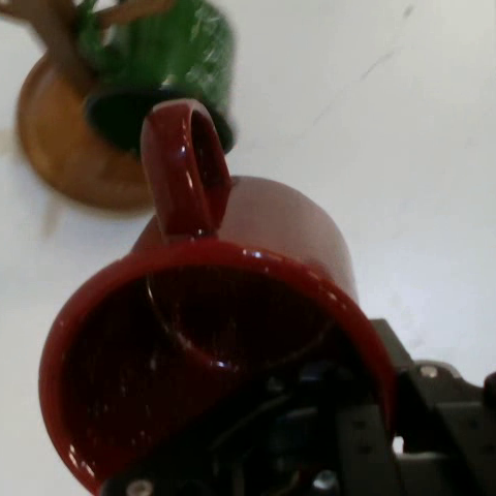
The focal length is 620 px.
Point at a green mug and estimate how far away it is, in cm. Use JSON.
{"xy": [173, 54], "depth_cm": 32.3}
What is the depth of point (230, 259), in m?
0.132
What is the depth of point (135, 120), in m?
0.359
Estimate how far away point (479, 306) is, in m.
0.424
